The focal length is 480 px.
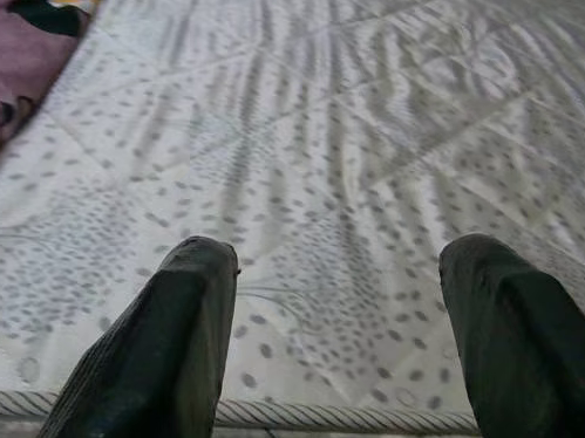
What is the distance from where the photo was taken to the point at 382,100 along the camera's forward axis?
0.427 metres

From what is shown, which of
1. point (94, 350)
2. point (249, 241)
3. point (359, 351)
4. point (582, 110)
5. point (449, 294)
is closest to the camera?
point (94, 350)

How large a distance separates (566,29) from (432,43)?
0.255 m

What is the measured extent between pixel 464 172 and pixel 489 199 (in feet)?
0.101

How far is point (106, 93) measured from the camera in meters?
0.364

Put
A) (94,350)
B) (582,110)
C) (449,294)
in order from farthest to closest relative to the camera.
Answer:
(582,110) → (449,294) → (94,350)

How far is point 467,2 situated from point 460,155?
14.30 inches

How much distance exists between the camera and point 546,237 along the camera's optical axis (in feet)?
1.108

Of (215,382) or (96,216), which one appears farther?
(96,216)

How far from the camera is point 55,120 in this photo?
0.332m

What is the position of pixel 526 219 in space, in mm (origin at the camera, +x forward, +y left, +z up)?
(347, -173, -1)

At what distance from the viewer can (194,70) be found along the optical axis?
40.7 centimetres

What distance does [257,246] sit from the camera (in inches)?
11.28

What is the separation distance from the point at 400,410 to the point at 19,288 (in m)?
0.197

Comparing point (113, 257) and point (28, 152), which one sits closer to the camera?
point (113, 257)

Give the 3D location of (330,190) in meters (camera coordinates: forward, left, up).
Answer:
(0.332, -0.026, 0.020)

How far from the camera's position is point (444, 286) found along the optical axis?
10.7cm

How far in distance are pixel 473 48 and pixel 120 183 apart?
432 millimetres

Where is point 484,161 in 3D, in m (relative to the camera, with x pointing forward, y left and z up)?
(0.389, -0.158, 0.048)

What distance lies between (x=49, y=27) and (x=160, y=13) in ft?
0.385

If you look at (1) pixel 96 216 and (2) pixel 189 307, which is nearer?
(2) pixel 189 307

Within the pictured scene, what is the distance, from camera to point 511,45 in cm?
57.1

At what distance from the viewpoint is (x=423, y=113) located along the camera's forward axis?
0.425 m
